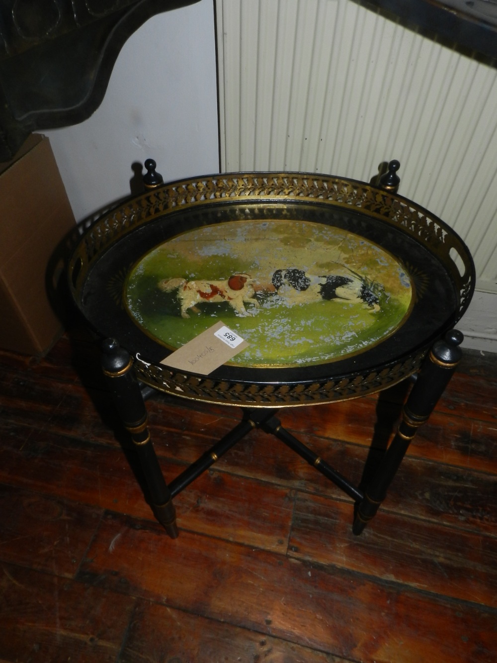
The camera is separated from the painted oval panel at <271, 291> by 1057 millimeters.
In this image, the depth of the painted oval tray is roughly 1068 millimeters.
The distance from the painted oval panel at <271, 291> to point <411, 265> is 240 millimeters.
